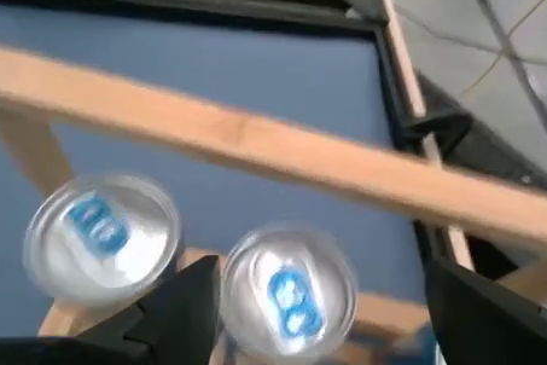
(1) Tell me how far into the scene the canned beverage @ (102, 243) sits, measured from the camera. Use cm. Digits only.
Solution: 13.4
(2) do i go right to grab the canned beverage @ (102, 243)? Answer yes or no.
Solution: No.
